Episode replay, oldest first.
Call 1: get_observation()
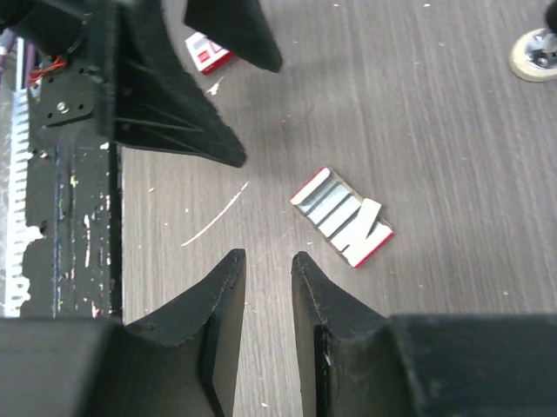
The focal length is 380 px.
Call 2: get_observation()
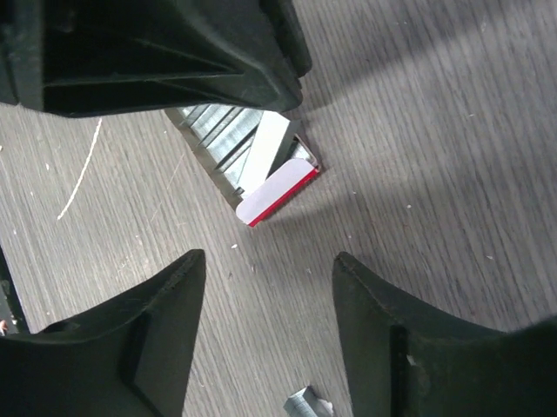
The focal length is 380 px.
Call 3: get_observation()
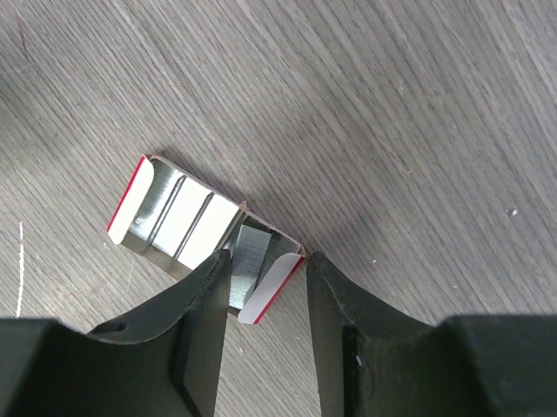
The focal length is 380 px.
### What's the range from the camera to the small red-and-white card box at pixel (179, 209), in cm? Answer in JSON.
{"result_cm": 15.2}

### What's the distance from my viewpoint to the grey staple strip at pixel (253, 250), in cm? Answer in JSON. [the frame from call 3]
{"result_cm": 15.1}

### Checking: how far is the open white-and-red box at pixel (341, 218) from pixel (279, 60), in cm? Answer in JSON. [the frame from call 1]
{"result_cm": 12.5}

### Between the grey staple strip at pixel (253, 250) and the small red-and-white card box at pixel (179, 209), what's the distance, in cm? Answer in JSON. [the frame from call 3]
{"result_cm": 3.4}

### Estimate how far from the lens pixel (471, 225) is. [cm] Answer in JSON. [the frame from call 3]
{"result_cm": 14.0}

